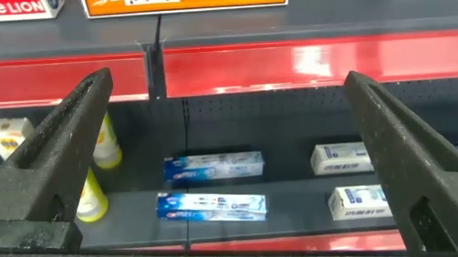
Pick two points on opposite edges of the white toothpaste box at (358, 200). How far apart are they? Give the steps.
Real span ~ 5.7 cm
Opposite edges: (358, 186), (360, 218)
Span in the image = sqrt((360 - 358)**2 + (218 - 186)**2) = 32 px
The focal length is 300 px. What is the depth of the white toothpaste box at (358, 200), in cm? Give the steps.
Distance = focal length * real span / span in the image = 300 * 5.7 / 32 = 53.4 cm
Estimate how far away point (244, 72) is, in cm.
25.2
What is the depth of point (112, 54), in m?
0.24
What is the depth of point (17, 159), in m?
0.08
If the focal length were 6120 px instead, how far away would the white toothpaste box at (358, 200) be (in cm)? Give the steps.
Distance = focal length * real span / span in the image = 6120 * 5.7 / 32 = 1090.1 cm
